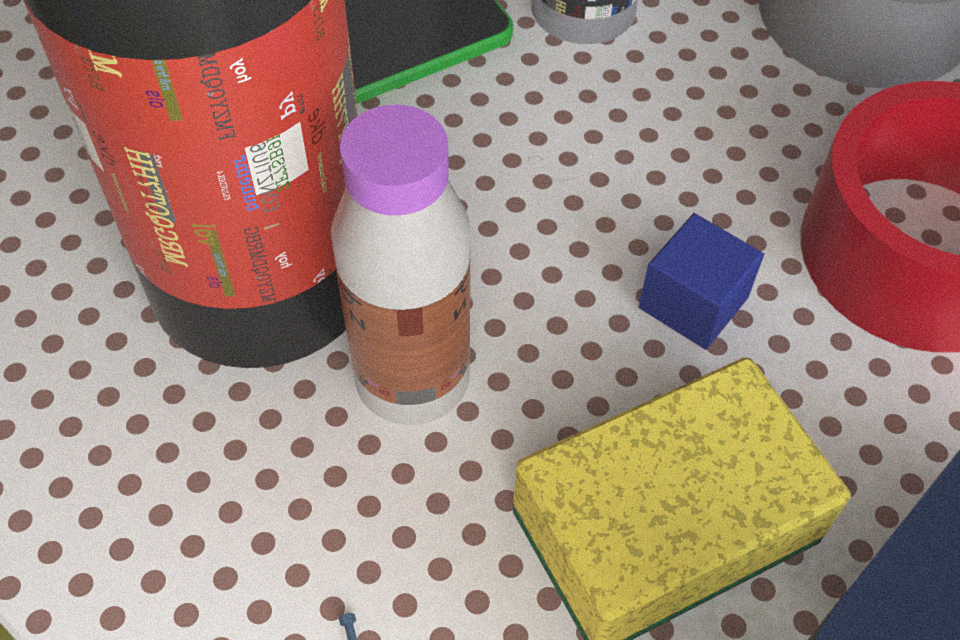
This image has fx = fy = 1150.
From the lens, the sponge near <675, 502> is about 35.6 cm away.
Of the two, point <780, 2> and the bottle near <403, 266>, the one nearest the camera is the bottle near <403, 266>.
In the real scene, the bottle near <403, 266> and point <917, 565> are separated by 20.5 cm, point to point.
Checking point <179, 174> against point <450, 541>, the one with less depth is point <179, 174>.
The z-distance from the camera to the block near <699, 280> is 41.1 cm.
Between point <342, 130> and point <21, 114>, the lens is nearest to point <342, 130>.
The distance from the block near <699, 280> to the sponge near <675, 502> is 9.2 cm.
